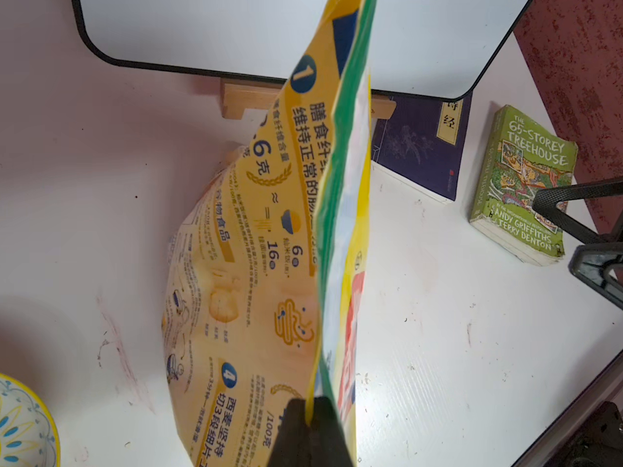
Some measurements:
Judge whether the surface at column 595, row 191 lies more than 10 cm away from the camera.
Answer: yes
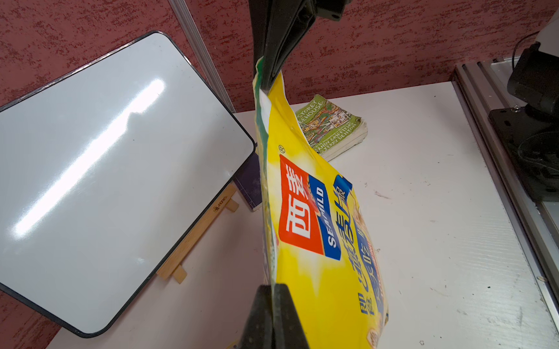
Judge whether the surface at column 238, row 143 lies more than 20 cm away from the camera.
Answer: yes
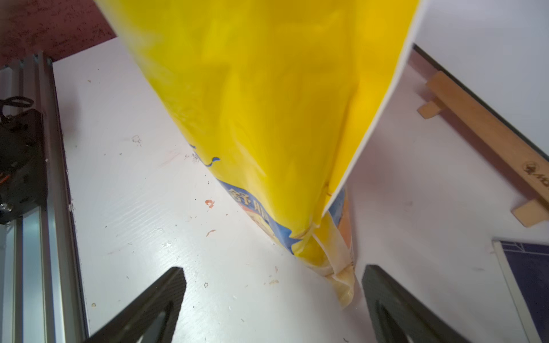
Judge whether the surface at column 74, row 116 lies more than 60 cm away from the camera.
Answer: no
